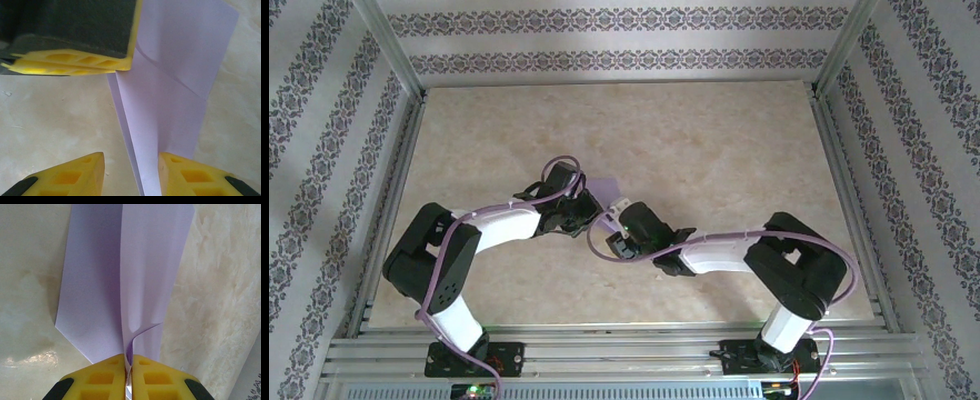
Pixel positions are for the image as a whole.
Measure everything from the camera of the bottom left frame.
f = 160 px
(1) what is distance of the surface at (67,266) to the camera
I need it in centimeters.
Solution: 8.6 centimeters from the camera.
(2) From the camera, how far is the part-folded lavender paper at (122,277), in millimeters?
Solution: That's 109 millimeters.
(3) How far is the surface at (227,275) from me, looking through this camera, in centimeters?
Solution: It's about 22.2 centimeters away.
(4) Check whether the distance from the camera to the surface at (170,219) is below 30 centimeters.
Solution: yep
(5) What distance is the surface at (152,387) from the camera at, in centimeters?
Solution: Maybe 5.8 centimeters.
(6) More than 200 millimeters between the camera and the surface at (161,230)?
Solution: nope
